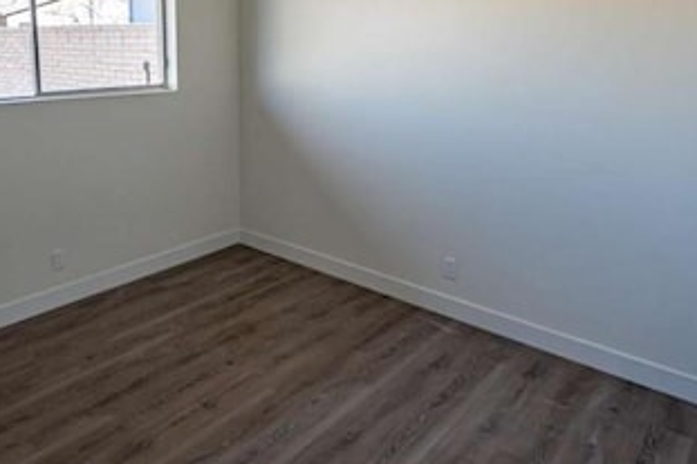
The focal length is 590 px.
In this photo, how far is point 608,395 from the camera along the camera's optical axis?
9.54ft

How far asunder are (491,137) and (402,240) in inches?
33.2

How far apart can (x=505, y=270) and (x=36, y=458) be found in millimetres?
2313

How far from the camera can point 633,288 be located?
115 inches

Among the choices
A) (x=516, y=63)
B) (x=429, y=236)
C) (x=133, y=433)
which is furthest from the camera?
(x=429, y=236)

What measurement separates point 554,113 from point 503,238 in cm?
70

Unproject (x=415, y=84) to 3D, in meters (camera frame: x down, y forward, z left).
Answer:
(-0.84, 3.27, -0.36)

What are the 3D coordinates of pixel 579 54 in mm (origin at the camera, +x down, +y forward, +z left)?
(-828, 2750, -1035)

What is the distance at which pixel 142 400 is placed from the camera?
262 cm

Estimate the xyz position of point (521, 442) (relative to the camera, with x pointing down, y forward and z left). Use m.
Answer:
(0.79, 2.57, -0.64)

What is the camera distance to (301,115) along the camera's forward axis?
12.5ft

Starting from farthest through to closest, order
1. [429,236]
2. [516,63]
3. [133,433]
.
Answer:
[429,236] > [516,63] > [133,433]

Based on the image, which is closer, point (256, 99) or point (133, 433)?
point (133, 433)

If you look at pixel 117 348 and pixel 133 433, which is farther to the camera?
pixel 117 348

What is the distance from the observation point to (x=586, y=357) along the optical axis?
10.3ft

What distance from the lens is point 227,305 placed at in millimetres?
3493

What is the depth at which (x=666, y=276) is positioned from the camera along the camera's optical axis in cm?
282

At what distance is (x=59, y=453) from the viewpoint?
2279 millimetres

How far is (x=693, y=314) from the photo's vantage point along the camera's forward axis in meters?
2.80

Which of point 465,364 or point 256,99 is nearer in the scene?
point 465,364

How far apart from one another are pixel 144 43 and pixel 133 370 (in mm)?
1994

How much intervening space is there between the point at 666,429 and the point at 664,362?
0.33 meters

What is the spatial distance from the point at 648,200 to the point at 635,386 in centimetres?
84
